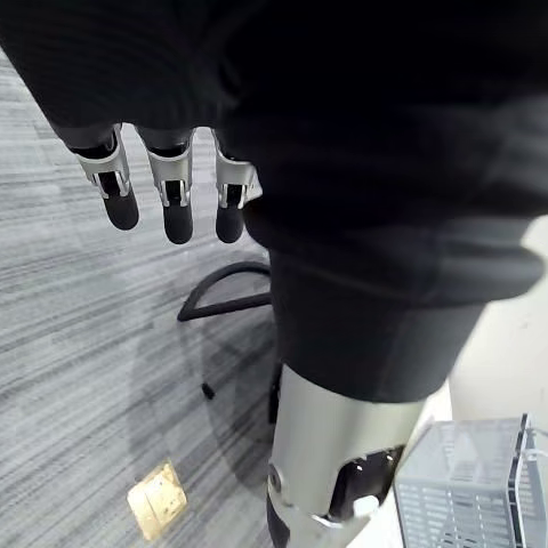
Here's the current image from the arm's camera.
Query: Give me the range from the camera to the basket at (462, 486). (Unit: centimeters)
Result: 59.1 cm
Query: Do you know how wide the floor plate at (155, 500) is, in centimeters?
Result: 11.0 cm
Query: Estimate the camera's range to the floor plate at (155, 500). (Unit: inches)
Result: 28.3 in
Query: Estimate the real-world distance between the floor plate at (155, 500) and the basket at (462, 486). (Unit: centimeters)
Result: 58.0 cm
